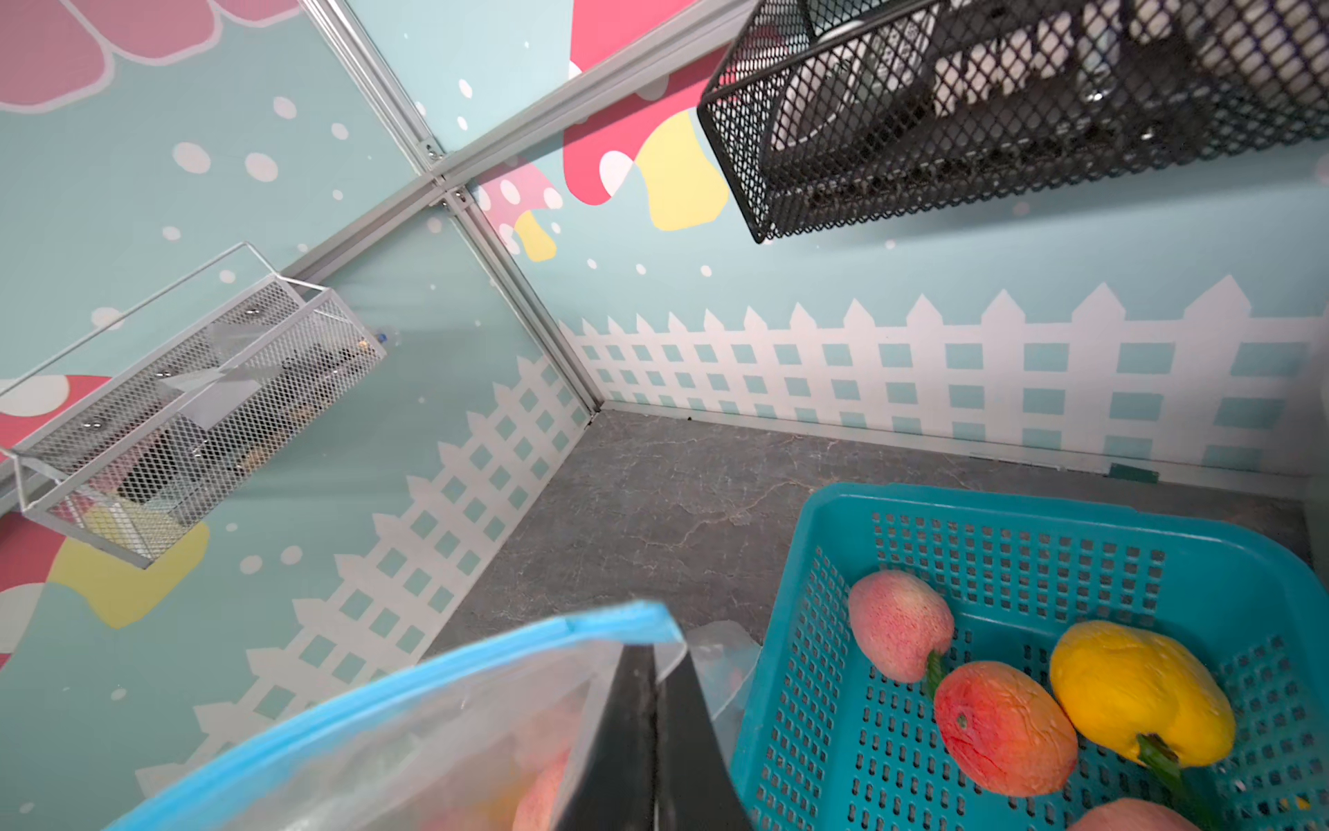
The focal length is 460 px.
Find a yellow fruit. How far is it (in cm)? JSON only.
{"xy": [1143, 691], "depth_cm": 26.4}
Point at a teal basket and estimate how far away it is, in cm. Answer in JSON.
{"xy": [1006, 504], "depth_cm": 32.8}
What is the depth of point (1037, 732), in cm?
27.6
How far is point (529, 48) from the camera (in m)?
0.47
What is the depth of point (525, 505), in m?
0.82
